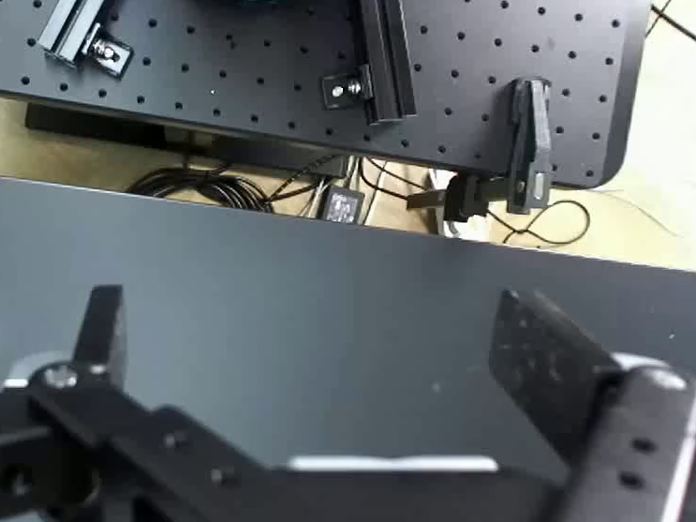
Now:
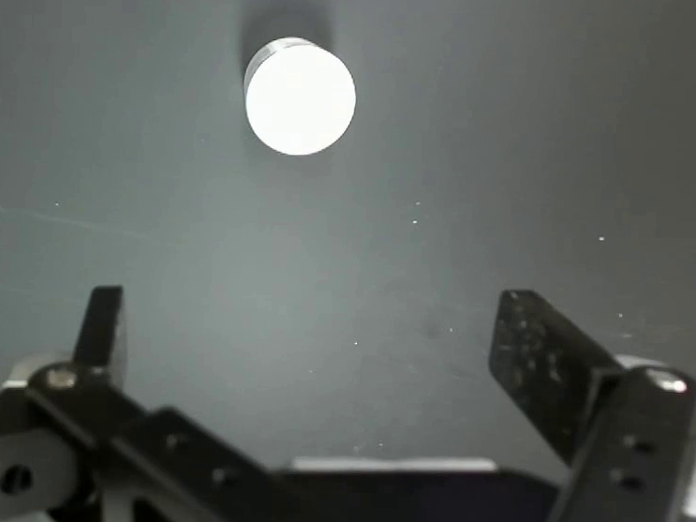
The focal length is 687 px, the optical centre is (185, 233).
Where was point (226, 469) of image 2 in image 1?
on the gripper
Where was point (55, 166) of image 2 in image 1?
out of view
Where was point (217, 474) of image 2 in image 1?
on the gripper
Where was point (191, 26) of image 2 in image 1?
out of view
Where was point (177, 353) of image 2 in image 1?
out of view
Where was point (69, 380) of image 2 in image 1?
on the gripper
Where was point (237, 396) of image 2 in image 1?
out of view
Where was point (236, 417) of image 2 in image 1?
out of view
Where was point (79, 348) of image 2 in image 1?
on the gripper
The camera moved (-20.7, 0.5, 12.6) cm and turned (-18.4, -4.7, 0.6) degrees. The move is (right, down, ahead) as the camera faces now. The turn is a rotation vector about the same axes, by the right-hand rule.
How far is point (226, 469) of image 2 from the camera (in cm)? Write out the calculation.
Match in image 1: it moves with the camera, so can't triangulate
Depth by eye ≈ 8.7 cm
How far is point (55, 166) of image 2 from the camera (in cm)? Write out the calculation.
Match in image 1: out of view, so can't triangulate
Depth by eye ≈ 45.5 cm
